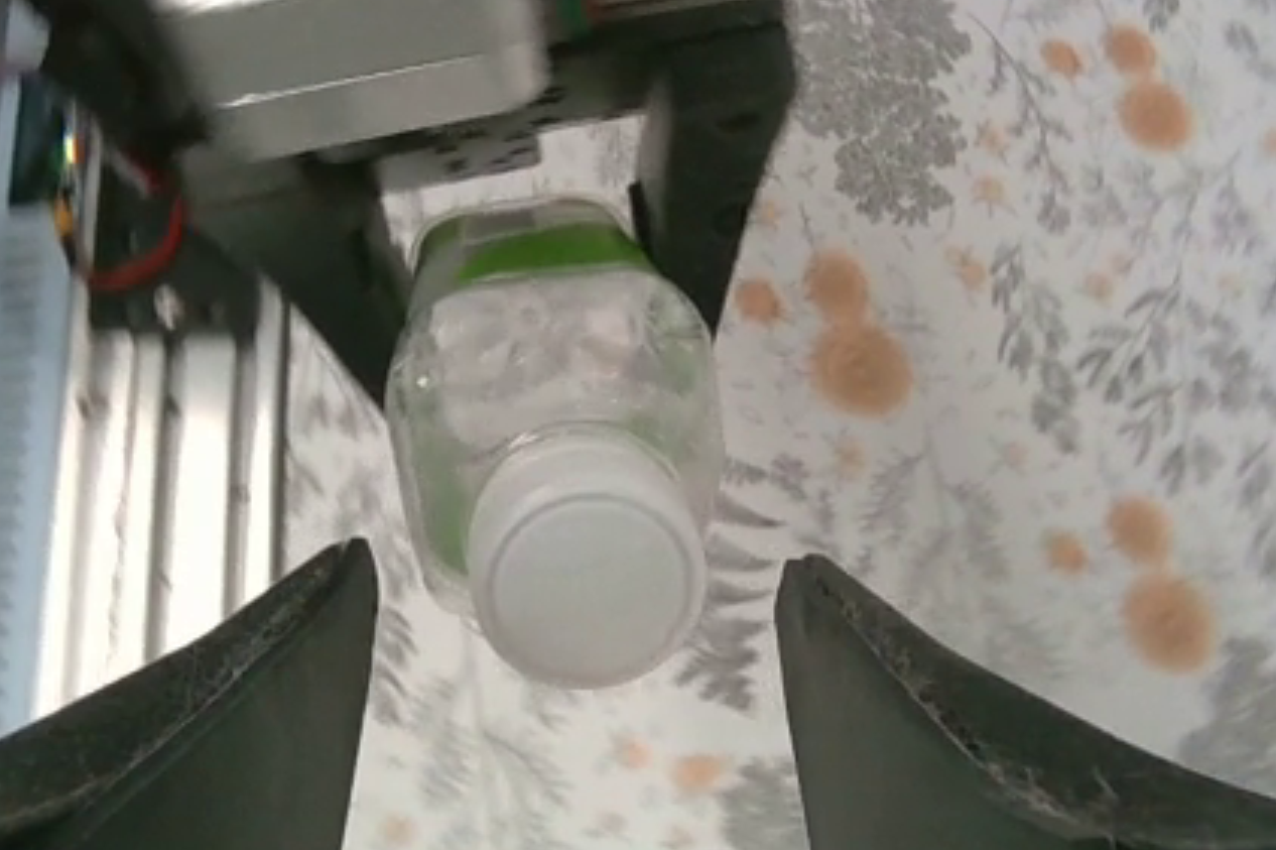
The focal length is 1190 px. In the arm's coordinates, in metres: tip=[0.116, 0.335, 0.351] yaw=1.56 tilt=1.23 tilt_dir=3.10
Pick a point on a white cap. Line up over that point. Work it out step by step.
White cap: at (585, 536)
Where the gripper would land: (564, 595)
Error right in the image ≈ 0.002 m
Error up in the image ≈ 0.007 m
Image right, in the arm's axes = (cos(yaw), sin(yaw)) = (cos(1.56), sin(1.56)) = (0.011, 1.000)
Image up, in the arm's axes = (-sin(yaw), cos(yaw)) = (-1.000, 0.011)
Move = error right × image right + error up × image up = 0.002 × (0.011, 1.000) + 0.007 × (-1.000, 0.011) = (-0.007, 0.002) m
Target = tip + move = (0.116, 0.335) + (-0.007, 0.002) = (0.109, 0.337) m
Distance to move = √((-0.007)² + 0.002²) = 0.007 m
Lined up before the move (within 0.02 m)? 0.007 < 0.02, so yes
